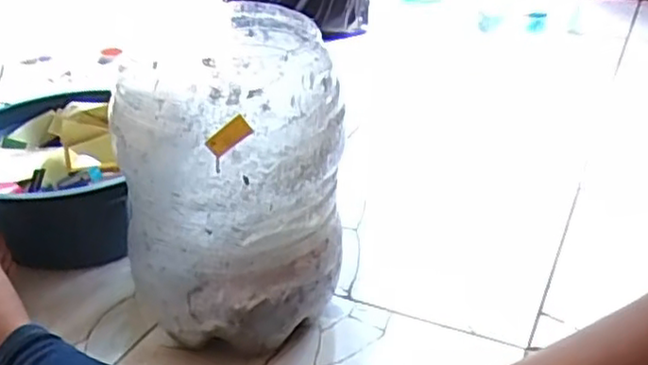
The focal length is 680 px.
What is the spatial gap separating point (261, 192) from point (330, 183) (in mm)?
107

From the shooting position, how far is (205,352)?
2.459 feet

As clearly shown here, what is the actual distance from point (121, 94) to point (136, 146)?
5.0 centimetres

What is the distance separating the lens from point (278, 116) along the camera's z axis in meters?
0.616

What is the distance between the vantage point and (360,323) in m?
0.816

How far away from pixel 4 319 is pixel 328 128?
1.302 feet

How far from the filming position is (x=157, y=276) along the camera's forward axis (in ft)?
2.295

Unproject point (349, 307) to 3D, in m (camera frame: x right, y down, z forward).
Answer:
(0.030, 0.152, 0.834)

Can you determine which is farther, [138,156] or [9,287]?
[9,287]

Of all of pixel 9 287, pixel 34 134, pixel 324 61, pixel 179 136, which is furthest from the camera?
pixel 34 134

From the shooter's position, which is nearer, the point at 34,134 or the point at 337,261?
the point at 337,261

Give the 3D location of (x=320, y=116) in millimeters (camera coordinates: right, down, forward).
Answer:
(-3, -63, 656)

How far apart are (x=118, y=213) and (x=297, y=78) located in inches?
14.01

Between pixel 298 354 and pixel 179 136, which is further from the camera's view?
pixel 298 354

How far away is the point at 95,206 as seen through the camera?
0.842 m

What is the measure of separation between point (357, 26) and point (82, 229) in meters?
1.173

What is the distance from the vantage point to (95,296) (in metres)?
0.849

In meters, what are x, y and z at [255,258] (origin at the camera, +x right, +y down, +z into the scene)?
(-0.068, 0.076, 0.675)

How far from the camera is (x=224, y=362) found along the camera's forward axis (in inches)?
29.31

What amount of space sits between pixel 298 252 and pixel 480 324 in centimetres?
197.7

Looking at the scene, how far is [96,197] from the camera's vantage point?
2.720 feet

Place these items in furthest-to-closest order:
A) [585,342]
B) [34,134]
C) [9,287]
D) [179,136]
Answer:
1. [34,134]
2. [9,287]
3. [179,136]
4. [585,342]

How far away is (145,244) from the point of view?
0.703 m
